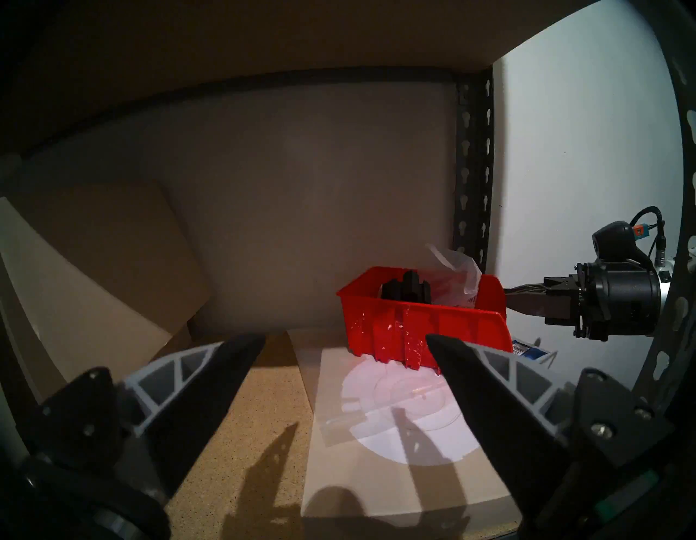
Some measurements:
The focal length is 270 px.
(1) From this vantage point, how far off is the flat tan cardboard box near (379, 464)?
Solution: Somewhere near 164 mm.
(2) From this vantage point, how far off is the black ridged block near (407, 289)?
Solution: Somewhere near 242 mm.
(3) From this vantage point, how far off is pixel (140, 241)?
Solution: Somewhere near 266 mm.
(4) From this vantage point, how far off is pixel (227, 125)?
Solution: Somewhere near 334 mm.
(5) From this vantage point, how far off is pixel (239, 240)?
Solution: Somewhere near 389 mm.
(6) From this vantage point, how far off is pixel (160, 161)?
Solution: Somewhere near 345 mm.
